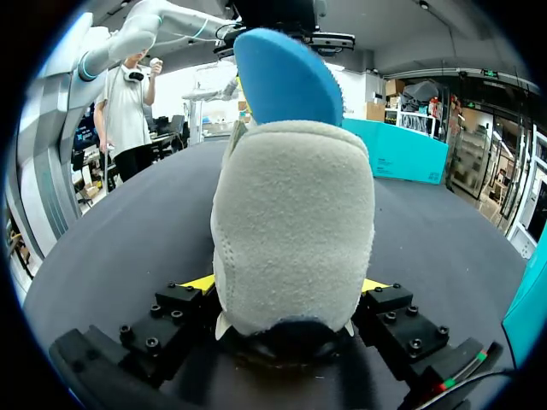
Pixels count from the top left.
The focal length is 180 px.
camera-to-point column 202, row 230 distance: 0.19 m
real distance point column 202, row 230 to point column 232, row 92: 1.72 m
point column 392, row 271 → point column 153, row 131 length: 5.45 m
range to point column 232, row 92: 1.40 m
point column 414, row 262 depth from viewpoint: 0.16 m
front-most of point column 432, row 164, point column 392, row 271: Point column 392, row 271
